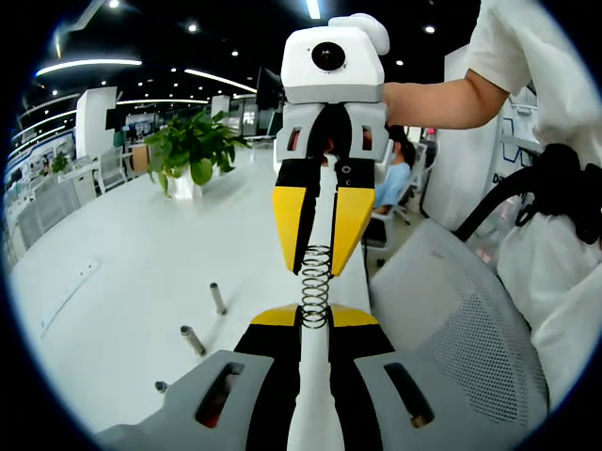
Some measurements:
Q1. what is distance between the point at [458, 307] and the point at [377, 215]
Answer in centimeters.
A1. 90.1cm

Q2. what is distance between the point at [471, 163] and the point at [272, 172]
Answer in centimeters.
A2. 220.4cm

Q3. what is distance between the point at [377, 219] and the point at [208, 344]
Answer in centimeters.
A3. 104.7cm

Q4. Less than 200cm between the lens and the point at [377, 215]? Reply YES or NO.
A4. YES

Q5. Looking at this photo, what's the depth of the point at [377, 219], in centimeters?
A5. 109.3cm

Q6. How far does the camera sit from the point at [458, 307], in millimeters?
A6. 175mm

